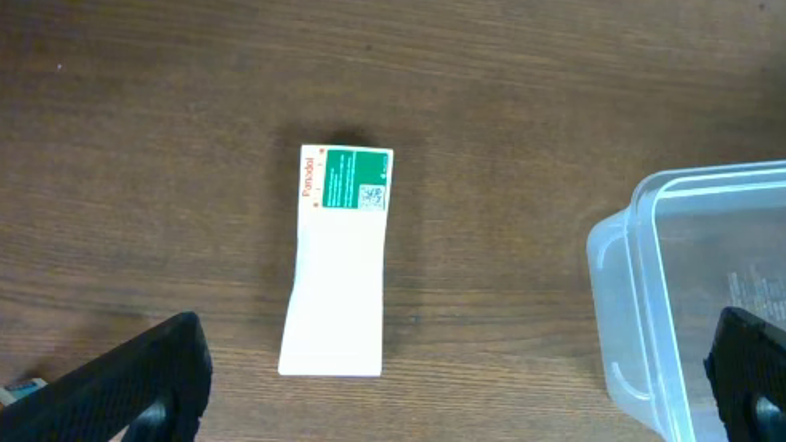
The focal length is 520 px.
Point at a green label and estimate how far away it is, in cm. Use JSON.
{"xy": [355, 168], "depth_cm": 28.7}
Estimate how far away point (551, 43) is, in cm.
36.1
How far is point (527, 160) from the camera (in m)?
0.34
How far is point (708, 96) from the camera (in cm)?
36.6
